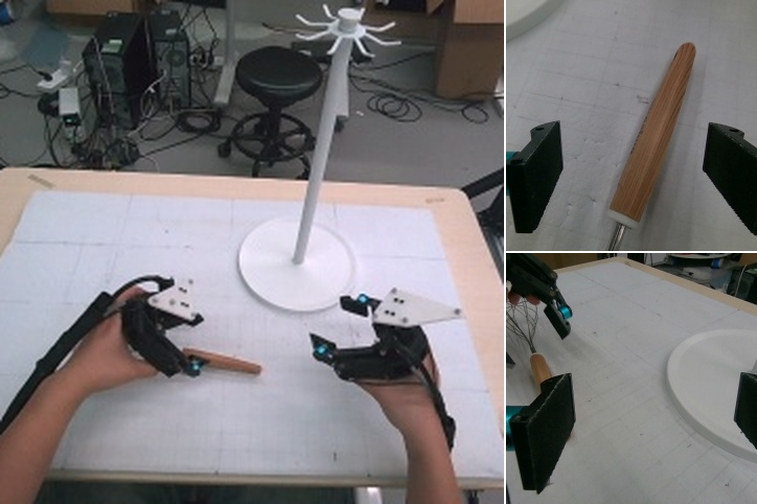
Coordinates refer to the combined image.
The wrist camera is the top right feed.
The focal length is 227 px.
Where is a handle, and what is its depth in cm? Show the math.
Pixel: (657, 132)
Edges: (641, 128), (669, 138)
Size in the image = sqrt((669 - 641)**2 + (138 - 128)**2) = 30 px
Physical size ~ 1.7 cm
Depth = focal length * physical size / size in the image = 227 * 1.7 / 30 = 12.9 cm
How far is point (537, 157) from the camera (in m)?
0.078
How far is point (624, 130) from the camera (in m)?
0.149
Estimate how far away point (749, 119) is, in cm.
15.0
